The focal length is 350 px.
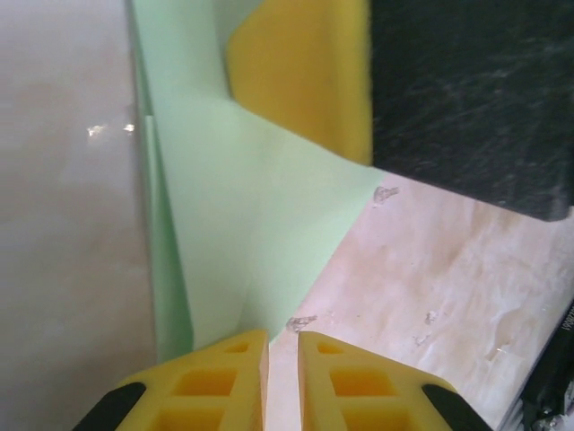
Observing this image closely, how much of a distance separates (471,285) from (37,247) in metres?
0.188

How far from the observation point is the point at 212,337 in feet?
0.299

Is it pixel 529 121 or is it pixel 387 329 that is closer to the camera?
pixel 529 121

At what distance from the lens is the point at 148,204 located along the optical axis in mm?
76

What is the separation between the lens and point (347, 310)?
4.83 inches

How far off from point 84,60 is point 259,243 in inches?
2.22

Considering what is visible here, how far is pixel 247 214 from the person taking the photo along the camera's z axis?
9.1 cm

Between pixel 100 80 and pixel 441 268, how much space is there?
5.91 inches

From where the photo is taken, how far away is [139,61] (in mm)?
70

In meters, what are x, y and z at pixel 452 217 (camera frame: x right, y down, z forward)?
(0.077, 0.000, 0.158)

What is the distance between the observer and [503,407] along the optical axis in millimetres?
249

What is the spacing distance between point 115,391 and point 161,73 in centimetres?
6.2

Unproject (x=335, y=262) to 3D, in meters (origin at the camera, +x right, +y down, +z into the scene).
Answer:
(0.018, 0.014, 0.115)

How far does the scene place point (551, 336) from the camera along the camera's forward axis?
296 mm

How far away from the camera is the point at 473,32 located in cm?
4.3

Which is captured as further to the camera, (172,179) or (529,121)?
(172,179)

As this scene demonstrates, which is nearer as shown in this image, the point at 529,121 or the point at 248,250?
the point at 529,121

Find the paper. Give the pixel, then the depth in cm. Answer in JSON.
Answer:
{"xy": [233, 197], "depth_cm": 8.8}
